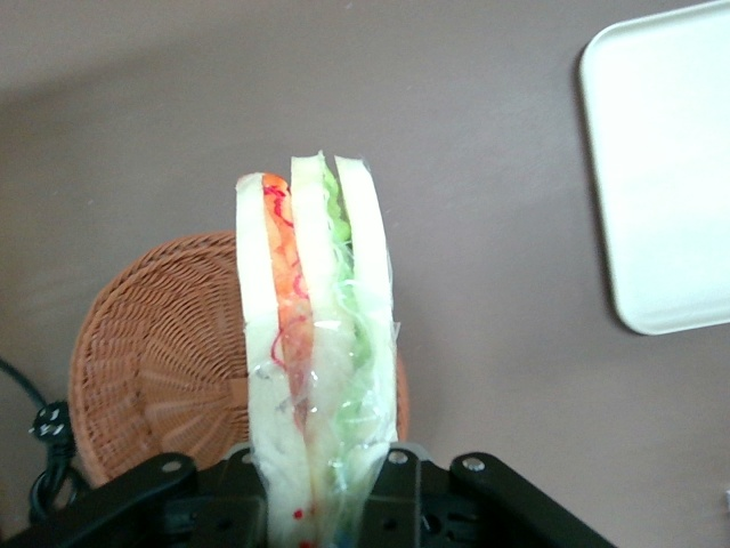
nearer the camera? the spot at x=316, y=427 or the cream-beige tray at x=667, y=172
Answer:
spot at x=316, y=427
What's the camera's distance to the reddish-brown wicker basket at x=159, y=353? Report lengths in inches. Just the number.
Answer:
16.3
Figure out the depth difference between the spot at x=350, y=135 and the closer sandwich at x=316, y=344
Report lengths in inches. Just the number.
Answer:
11.1
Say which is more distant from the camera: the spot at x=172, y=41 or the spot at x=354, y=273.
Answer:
spot at x=172, y=41
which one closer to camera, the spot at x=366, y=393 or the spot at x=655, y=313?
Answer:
spot at x=366, y=393
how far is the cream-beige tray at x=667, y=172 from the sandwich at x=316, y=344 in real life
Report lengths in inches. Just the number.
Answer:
15.5
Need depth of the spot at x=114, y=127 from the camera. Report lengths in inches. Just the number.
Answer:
16.2
